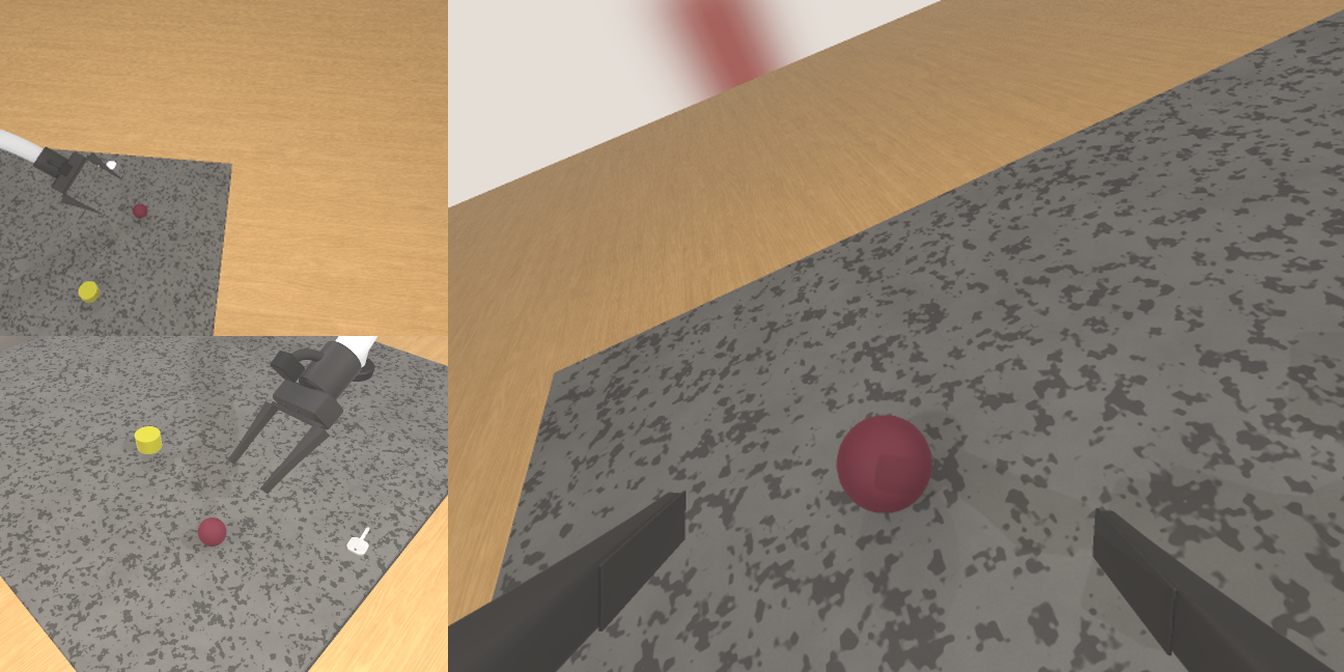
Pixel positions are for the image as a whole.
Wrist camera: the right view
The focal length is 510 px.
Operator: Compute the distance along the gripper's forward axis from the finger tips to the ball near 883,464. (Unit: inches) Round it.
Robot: 3 in
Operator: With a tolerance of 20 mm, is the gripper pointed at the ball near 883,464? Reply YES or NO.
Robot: YES
